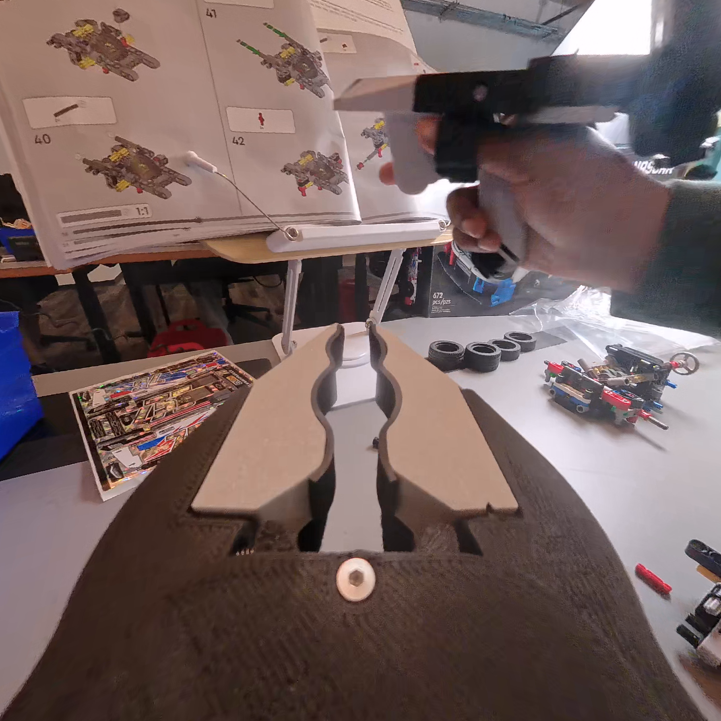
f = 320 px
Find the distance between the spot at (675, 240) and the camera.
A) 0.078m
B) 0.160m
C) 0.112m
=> B) 0.160m
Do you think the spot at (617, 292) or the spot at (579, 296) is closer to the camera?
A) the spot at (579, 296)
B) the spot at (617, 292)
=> B) the spot at (617, 292)
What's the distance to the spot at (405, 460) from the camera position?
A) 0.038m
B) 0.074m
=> B) 0.074m
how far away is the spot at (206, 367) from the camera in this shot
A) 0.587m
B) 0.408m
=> B) 0.408m
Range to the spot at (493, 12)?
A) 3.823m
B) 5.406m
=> A) 3.823m
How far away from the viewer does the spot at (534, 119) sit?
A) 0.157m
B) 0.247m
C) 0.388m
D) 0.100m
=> A) 0.157m
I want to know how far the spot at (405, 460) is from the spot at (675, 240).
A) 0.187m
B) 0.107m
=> A) 0.187m
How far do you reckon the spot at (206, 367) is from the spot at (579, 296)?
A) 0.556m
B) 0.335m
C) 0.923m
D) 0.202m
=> A) 0.556m
